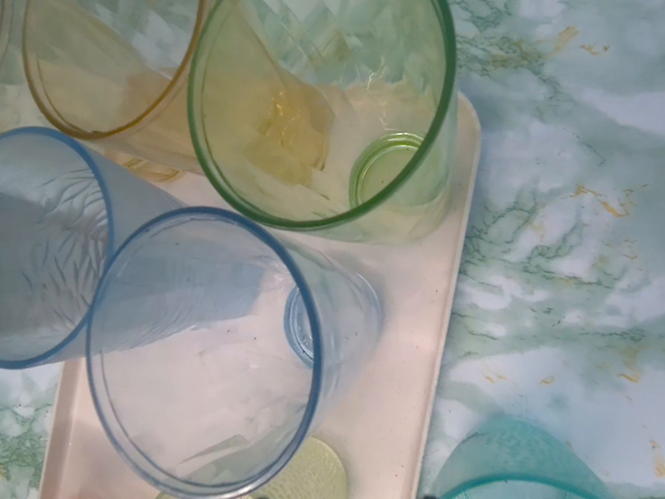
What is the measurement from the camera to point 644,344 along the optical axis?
214 mm

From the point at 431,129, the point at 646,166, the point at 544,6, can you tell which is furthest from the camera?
the point at 544,6

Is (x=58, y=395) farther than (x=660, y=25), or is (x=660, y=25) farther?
(x=58, y=395)

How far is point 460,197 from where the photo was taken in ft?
0.809

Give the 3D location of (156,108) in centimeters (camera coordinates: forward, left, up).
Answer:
(14.7, 5.9, 4.4)

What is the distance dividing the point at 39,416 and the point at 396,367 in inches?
11.64

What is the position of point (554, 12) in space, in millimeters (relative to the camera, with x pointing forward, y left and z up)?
(247, -123, 122)

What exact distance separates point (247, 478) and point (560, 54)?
0.252m

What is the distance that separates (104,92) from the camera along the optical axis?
0.191m

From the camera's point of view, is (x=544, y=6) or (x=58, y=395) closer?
(x=544, y=6)

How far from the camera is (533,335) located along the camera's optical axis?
0.230 metres

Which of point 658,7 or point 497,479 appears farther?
point 658,7

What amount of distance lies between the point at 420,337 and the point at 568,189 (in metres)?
0.109

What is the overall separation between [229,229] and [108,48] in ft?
0.384

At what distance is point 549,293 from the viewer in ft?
0.755

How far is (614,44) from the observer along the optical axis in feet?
0.773

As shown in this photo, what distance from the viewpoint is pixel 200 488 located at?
119 mm

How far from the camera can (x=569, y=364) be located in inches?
8.78

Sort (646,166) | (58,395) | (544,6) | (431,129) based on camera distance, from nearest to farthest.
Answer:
(431,129) → (646,166) → (544,6) → (58,395)

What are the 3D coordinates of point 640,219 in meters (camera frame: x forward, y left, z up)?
(0.222, -0.158, 0.014)

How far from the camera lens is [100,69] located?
7.49 inches

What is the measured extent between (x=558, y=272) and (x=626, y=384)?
6.1cm

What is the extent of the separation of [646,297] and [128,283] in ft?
0.781
